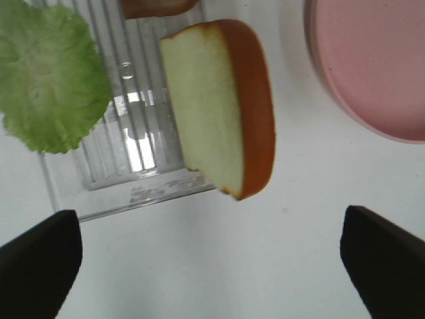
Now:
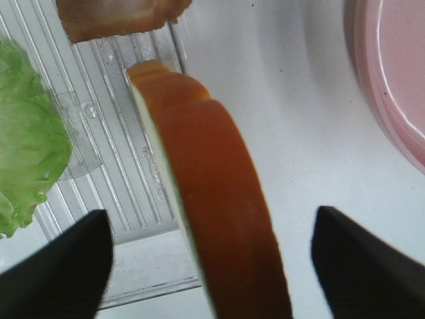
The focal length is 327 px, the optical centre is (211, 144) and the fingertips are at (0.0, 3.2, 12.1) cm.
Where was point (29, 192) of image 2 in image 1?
[78, 126]
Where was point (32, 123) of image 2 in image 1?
[86, 76]
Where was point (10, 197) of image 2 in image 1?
[65, 126]
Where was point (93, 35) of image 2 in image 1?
[139, 14]
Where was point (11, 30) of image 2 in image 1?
[80, 8]
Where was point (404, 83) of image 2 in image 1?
[343, 63]
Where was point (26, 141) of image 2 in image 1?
[80, 88]
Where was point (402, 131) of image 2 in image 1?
[344, 96]
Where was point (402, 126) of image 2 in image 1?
[344, 93]
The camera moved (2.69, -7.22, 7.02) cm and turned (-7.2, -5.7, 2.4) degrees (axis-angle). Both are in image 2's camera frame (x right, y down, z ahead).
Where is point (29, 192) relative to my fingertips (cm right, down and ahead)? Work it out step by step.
Match in image 1: (78, 126)
Lens distortion: small
With the camera's turn undone = (78, 126) rotated by (7.2, 5.7, -2.4) degrees = (112, 90)
Disparity in y = 90 - 192 = -102 px
Pixels from centre = 90 - 144 = -54 px
Depth = (focal length * move down - pixels from centre * move ahead) / disparity = (327 * (-7.22) - (-54) * 7.02) / (-102) = (-2360.94 - (-379.08)) / (-102) = -1981.86 / (-102) = 19.4 cm
Right of the camera = (x - centre x) * depth / focal length = (29 - 211) * 19.4 / 327 = -10.8 cm
Down from the camera = (y - centre y) * depth / focal length = (192 - 144) * 19.4 / 327 = 2.8 cm
Offset = (right, down, depth) - fingertips = (-10.8, 2.8, 19.4) - (0.0, 3.2, 12.1) = (-10.8, -0.4, 7.3) cm
Would closing now pinch that exact spot? no
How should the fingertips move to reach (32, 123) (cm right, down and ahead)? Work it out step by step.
Match in image 1: (86, 76)
Lens distortion: small
With the camera's turn undone = (86, 76) rotated by (7.2, 5.7, -2.4) degrees = (115, 39)
Disparity in y = 39 - 123 = -84 px
Pixels from centre = 39 - 144 = -105 px
Depth = (focal length * move down - pixels from centre * move ahead) / disparity = (327 * (-7.22) - (-105) * 7.02) / (-84) = (-2360.94 - (-737.1)) / (-84) = -1623.84 / (-84) = 19.3 cm
Right of the camera ≈ -10.4 cm
Down from the camera ≈ -1.2 cm
Offset = (right, down, depth) - fingertips = (-10.4, -1.2, 19.3) - (0.0, 3.2, 12.1) = (-10.4, -4.4, 7.2) cm
Would closing now pinch that exact spot? no
